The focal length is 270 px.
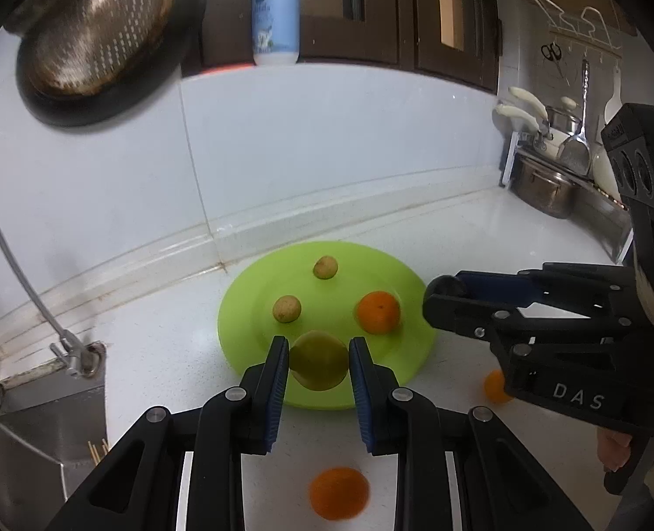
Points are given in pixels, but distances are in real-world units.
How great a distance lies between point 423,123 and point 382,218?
0.189 m

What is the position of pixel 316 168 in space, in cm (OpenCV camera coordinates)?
(-1.3, -13.4, 35.6)

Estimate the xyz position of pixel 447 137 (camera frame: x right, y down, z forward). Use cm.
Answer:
(23.5, -25.1, 44.2)

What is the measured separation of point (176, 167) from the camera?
0.848 feet

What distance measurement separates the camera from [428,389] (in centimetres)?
20.6

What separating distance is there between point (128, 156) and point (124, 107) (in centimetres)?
5.8

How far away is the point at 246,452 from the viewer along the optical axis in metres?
0.061

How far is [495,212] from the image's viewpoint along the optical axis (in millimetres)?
480

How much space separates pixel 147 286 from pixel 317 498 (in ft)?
1.039

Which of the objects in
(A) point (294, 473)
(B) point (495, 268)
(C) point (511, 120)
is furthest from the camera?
(C) point (511, 120)

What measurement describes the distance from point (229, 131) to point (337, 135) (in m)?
0.148

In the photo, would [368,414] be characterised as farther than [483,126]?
No

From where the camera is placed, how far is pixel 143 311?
0.278 meters

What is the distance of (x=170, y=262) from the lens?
30.3cm

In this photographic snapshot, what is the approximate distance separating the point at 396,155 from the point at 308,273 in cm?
25.5

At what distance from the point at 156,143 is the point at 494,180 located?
72.1 cm

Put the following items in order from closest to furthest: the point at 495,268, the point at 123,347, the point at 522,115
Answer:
1. the point at 123,347
2. the point at 495,268
3. the point at 522,115

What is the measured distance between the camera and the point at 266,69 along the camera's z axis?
0.800 ft

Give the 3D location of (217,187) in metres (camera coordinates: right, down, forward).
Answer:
(-0.133, -0.096, 0.300)

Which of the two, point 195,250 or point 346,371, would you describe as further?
point 195,250

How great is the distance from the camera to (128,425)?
0.164 m

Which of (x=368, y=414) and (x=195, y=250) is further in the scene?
(x=195, y=250)

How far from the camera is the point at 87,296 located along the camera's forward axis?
0.251 metres
